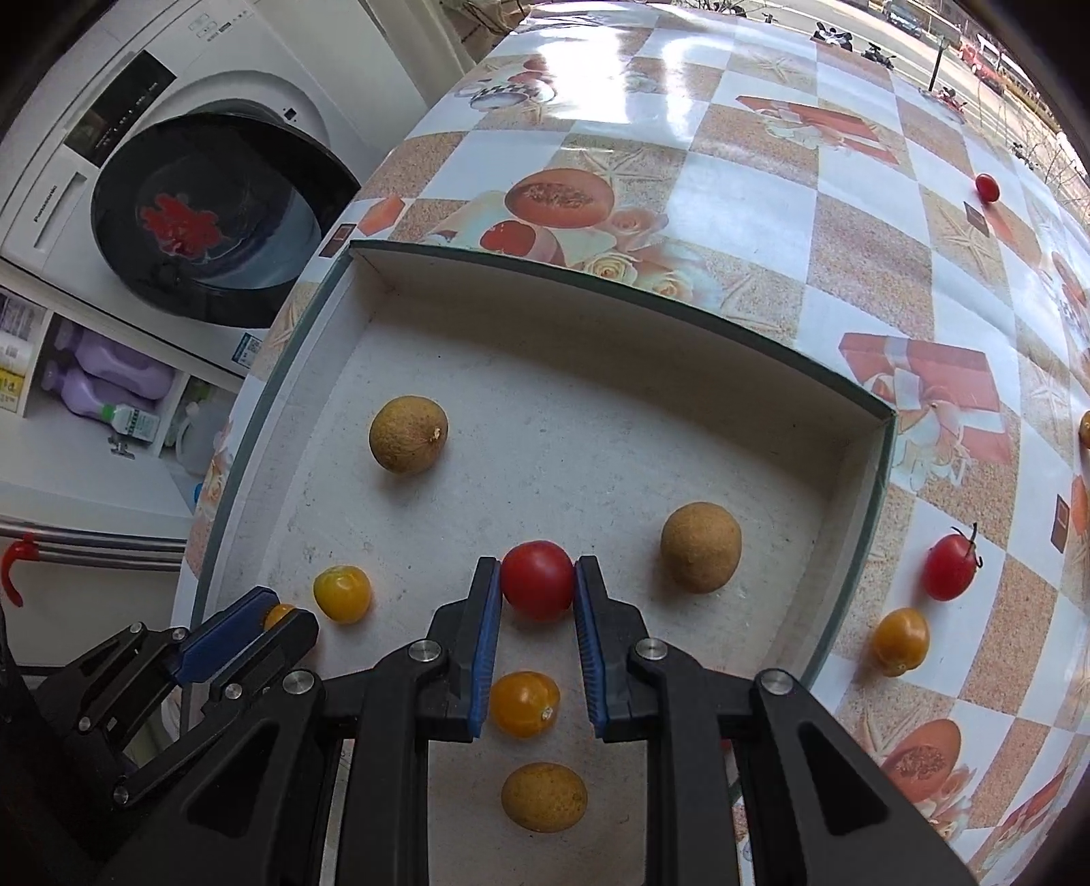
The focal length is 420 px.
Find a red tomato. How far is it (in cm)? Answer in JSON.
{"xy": [535, 570], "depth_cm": 11.2}
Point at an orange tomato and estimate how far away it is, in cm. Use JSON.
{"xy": [524, 703], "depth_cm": 10.9}
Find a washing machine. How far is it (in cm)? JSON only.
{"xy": [232, 201], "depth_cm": 46.9}
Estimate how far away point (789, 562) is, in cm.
11.4
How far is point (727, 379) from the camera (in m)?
0.120
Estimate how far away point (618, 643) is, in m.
0.083
